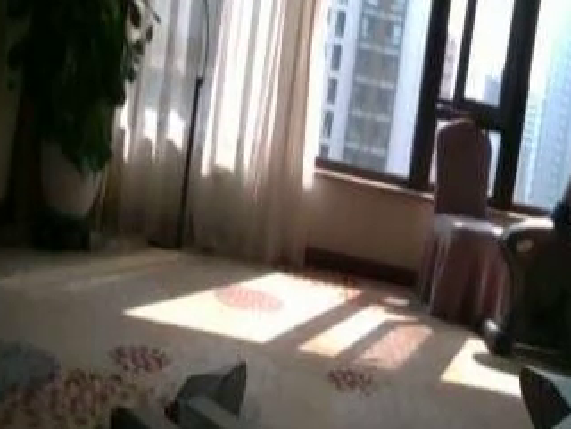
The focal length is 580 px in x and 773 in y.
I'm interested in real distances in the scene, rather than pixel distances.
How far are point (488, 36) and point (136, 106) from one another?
2.387 metres

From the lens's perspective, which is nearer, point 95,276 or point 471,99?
point 95,276

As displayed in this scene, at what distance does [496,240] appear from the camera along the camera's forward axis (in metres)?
3.081

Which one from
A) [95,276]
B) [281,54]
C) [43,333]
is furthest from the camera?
[281,54]

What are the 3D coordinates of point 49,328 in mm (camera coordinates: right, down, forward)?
(-888, 321, 2332)

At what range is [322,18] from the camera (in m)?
3.759

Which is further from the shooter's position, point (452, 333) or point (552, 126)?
point (552, 126)

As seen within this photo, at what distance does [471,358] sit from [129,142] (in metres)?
2.364

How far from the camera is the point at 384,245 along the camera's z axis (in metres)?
3.931

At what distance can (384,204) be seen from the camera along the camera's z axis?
391.4cm

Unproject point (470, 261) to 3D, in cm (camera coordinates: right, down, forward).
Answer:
(109.6, 21.1, 334.6)

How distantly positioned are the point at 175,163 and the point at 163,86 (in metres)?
0.379

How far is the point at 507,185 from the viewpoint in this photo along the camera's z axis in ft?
12.935

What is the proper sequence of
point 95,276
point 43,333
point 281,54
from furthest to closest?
point 281,54 → point 95,276 → point 43,333

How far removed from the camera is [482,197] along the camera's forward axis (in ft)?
12.395

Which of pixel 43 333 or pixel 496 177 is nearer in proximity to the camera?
pixel 43 333

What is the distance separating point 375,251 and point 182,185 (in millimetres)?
1319

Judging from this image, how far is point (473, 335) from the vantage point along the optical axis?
125.55 inches

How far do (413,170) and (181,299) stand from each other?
187.5 cm

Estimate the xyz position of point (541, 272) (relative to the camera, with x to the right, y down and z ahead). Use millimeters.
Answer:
(1392, 239, 3023)

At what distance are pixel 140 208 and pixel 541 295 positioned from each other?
99.39 inches

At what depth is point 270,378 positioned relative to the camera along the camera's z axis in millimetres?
2234

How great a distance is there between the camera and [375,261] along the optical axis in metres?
3.942
